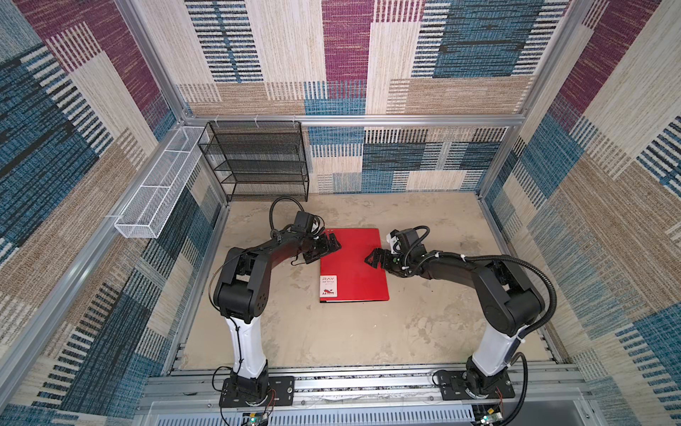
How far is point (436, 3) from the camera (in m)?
0.715
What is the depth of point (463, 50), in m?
0.811
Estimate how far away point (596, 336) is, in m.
0.718
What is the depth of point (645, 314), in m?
0.597
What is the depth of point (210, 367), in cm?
80.8
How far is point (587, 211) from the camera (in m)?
0.729
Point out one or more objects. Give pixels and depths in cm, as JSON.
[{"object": "black wire shelf rack", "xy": [252, 161], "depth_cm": 112.3}]
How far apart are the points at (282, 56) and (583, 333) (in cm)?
117.9
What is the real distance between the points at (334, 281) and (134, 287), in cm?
57.8
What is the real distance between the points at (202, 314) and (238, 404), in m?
0.313
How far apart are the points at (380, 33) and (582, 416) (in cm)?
117.6
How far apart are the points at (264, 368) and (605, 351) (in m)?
0.872
